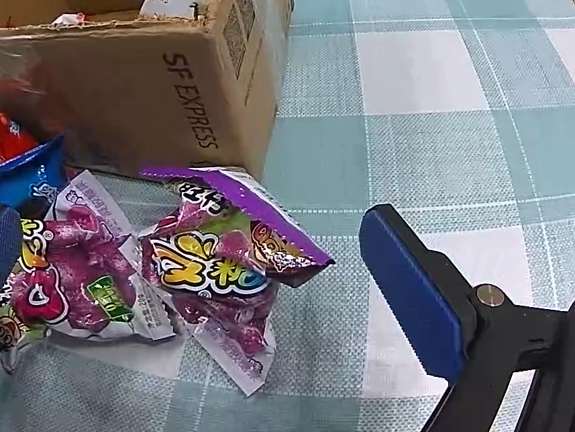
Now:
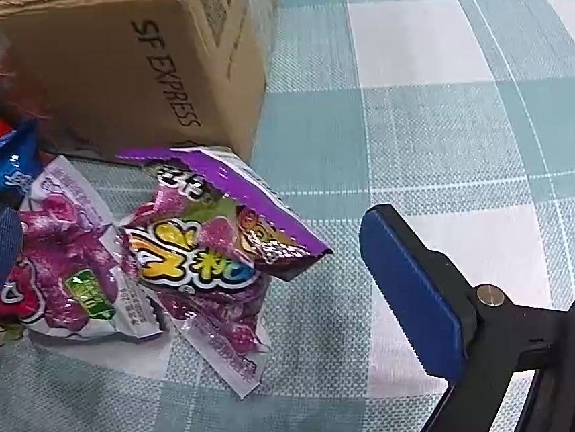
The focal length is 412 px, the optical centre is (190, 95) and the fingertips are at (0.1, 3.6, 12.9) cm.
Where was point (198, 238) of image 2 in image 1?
[216, 249]
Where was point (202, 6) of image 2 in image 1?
[226, 42]
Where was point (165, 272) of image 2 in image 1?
[185, 278]
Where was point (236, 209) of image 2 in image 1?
[251, 224]
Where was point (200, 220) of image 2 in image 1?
[217, 233]
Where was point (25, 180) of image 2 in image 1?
[51, 192]
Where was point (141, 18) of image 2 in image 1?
[171, 51]
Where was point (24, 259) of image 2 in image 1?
[49, 265]
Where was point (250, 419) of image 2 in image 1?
[255, 416]
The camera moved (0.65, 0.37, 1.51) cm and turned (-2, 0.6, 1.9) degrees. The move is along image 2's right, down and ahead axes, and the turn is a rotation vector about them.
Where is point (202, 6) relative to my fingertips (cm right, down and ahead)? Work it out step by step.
Same point in image 1: (226, 42)
Lens distortion: small
With the camera's turn undone = (226, 42) rotated by (2, -0.6, -1.9) degrees = (220, 26)
Parallax in y = 26 - 6 = 20 px
Pixels from centre = 26 - 95 = -69 px
Depth = (focal length * move down - pixels from centre * move ahead) / parallax = (412 * 0.37 - (-69) * 1.51) / 20 = (152.44 - (-104.19)) / 20 = 256.63 / 20 = 12.8 cm
Right of the camera = (x - centre x) * depth / focal length = (202 - 190) * 12.8 / 412 = 0.4 cm
Down from the camera = (y - centre y) * depth / focal length = (6 - 95) * 12.8 / 412 = -2.8 cm
From the fingertips = (right, down, depth) - fingertips = (0.4, -2.8, 12.8) - (0.1, 3.6, 12.9) = (0.3, -6.4, -0.1) cm
Is that point where the fingertips would close? no
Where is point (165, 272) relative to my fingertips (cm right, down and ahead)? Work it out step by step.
Same point in image 1: (185, 278)
Lens distortion: too large to triangulate
Estimated depth ≈ 11.4 cm
Right of the camera ≈ -0.8 cm
Down from the camera ≈ 5.2 cm
From the fingertips = (right, down, depth) - fingertips = (-0.8, 5.2, 11.4) - (0.1, 3.6, 12.9) = (-0.9, 1.6, -1.5) cm
Is that point where the fingertips would close? maybe
